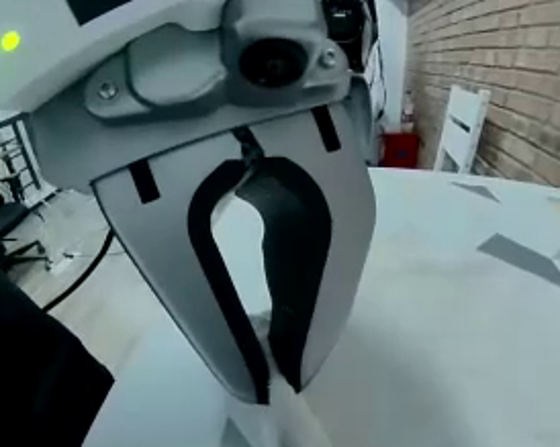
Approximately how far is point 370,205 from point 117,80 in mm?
107

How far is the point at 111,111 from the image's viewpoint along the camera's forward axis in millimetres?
107

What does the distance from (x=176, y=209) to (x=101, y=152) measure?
3.7 centimetres

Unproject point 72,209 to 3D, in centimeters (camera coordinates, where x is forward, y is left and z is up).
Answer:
(281.6, 199.3, 23.7)

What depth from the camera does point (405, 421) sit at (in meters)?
0.117

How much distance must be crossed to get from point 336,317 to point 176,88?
0.105m

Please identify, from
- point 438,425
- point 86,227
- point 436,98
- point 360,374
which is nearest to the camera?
point 438,425

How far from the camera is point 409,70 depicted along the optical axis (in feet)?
6.985

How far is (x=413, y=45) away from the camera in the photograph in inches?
78.54

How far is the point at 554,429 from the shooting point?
0.097m

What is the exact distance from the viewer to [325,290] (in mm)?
123

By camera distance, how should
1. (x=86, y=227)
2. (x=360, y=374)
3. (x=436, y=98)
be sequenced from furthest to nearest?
(x=86, y=227) → (x=436, y=98) → (x=360, y=374)

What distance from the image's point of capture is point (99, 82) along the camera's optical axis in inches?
4.16

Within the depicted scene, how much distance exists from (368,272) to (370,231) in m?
0.109

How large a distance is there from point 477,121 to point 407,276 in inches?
34.08

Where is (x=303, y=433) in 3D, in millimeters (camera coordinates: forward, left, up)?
(100, -8, -80)

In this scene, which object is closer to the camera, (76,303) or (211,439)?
(211,439)

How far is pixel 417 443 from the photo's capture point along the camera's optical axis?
4.16 inches

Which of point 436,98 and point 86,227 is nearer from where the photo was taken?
point 436,98

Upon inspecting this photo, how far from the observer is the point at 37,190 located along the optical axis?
2942 mm

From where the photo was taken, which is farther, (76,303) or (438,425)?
(76,303)

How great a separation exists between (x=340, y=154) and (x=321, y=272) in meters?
0.049

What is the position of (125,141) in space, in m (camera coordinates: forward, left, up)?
(0.116, 0.057, 0.033)
